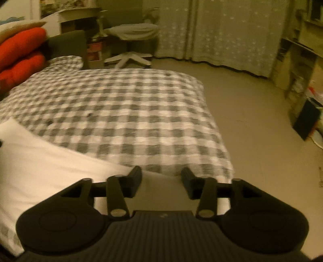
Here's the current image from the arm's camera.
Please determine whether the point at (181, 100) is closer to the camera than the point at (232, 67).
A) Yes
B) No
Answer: A) Yes
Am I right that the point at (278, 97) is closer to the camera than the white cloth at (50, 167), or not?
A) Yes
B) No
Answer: B) No
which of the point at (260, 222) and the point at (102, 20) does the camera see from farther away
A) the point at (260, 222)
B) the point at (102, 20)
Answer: B) the point at (102, 20)
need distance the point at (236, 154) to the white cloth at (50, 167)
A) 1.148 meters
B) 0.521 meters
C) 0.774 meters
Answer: C) 0.774 meters
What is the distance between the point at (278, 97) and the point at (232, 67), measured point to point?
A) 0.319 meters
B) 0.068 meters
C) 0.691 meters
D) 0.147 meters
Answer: C) 0.691 meters
